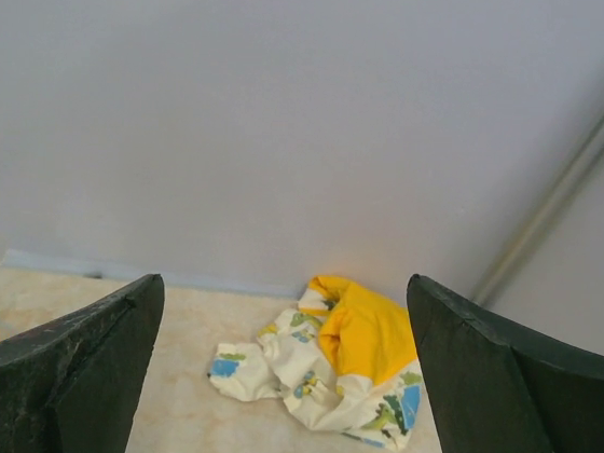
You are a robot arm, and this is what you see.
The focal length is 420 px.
the crumpled printed cloth at (340, 362) depth (from camera)	542 millimeters
depth at the point at (489, 195)	616 millimeters
depth at the point at (534, 215)	620 millimeters
shallower of the point at (70, 31) and the point at (230, 411)	the point at (70, 31)
camera depth of the point at (66, 221)	634 millimeters
the point at (520, 260) depth value	659 millimeters
direct distance the crumpled printed cloth at (340, 362)–the point at (489, 195)	322 millimeters
